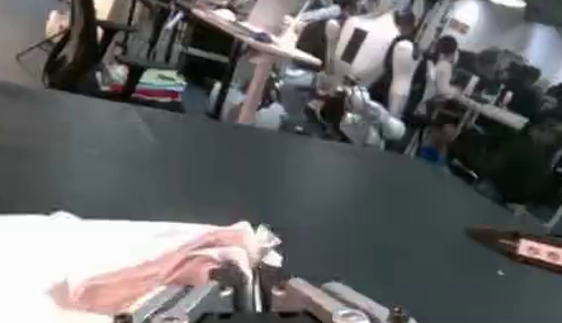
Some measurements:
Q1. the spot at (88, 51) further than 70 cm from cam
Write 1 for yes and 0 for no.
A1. 1

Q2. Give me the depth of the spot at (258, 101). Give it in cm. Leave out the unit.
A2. 199.0

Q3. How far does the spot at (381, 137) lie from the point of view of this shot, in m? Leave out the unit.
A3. 2.043

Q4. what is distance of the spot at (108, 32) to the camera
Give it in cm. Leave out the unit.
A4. 158.6

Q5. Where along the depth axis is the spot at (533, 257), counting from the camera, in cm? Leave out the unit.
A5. 26.6

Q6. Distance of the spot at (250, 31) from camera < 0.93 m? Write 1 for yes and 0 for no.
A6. 0

